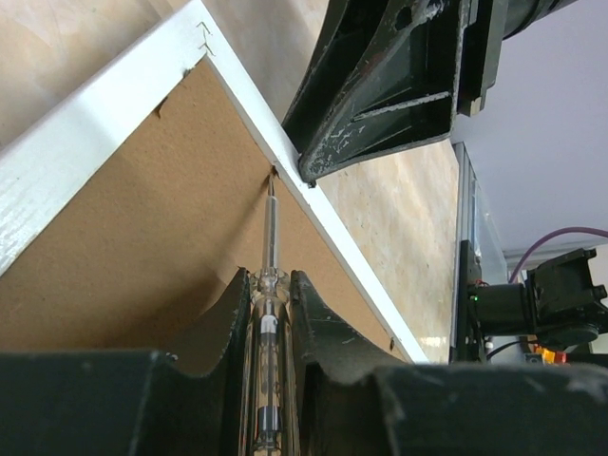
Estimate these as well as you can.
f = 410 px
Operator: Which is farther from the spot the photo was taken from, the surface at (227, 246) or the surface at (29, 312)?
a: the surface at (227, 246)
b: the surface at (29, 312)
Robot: a
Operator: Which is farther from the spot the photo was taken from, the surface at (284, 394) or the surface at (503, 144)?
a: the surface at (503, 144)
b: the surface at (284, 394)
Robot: a
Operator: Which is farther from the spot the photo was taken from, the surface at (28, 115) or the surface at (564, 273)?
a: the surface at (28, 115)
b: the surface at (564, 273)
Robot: b
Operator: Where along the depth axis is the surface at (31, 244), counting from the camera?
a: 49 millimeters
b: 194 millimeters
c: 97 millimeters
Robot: c
